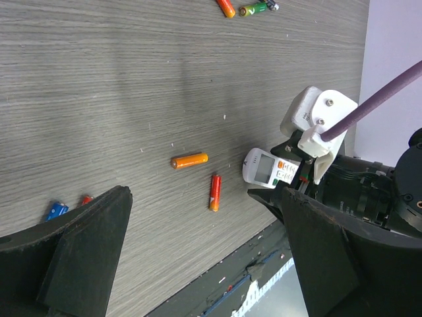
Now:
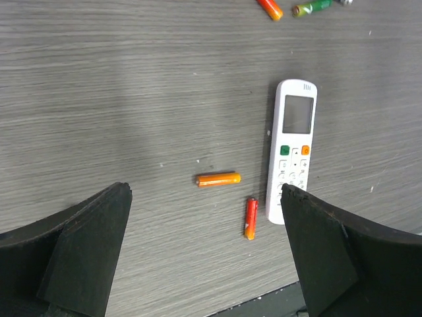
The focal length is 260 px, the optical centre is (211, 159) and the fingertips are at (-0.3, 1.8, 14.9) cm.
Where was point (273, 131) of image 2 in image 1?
[227, 115]
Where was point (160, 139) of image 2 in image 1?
[140, 124]
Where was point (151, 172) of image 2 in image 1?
[132, 158]
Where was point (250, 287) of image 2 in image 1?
[214, 254]
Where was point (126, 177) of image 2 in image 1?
[110, 165]
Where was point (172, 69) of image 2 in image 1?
[148, 56]
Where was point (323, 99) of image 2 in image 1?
[260, 88]
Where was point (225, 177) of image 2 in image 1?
[197, 158]
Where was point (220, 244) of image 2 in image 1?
[191, 219]
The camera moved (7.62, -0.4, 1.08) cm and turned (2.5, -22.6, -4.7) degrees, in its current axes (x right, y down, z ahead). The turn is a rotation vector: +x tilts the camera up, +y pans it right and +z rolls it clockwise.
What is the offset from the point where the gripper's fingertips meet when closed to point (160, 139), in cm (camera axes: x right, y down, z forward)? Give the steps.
In image 1: (140, 124)
Lens distortion: small
With the camera's turn undone = (140, 124) rotated by (-2.5, 22.6, 4.7) degrees = (247, 135)
Disparity in x = 247 - 160 = 87 px
Pixels from centre = 247 - 211 = 36 px
Depth = (focal length · move right - pixels from centre · move ahead) / disparity = (260 · 7.62 - 36 · 1.08) / 87 = (1981.2 - 38.88) / 87 = 1942.32 / 87 = 22.3 cm
Right of the camera = (x - centre x) · depth / focal length = (160 - 211) · 22.3 / 260 = -4.4 cm
Down from the camera = (y - centre y) · depth / focal length = (139 - 159) · 22.3 / 260 = -1.7 cm
Offset = (right, down, depth) - fingertips = (-4.4, -1.7, 22.3) - (-0.3, 1.8, 14.9) = (-4.1, -3.5, 7.4) cm
If I closed now, would that point be between the fingertips? no
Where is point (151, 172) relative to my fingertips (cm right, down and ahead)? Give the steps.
In image 1: (132, 158)
Lens distortion: small
With the camera's turn undone = (132, 158) rotated by (-2.5, 22.6, 4.7) degrees = (237, 167)
Disparity in x = 237 - 151 = 86 px
Pixels from centre = 237 - 211 = 26 px
Depth = (focal length · move right - pixels from centre · move ahead) / disparity = (260 · 7.62 - 26 · 1.08) / 86 = (1981.2 - 28.08) / 86 = 1953.12 / 86 = 22.7 cm
Right of the camera = (x - centre x) · depth / focal length = (151 - 211) · 22.7 / 260 = -5.2 cm
Down from the camera = (y - centre y) · depth / focal length = (172 - 159) · 22.7 / 260 = 1.1 cm
Offset = (right, down, depth) - fingertips = (-5.2, 1.1, 22.7) - (-0.3, 1.8, 14.9) = (-4.9, -0.7, 7.8) cm
If I closed now, would that point be between the fingertips? no
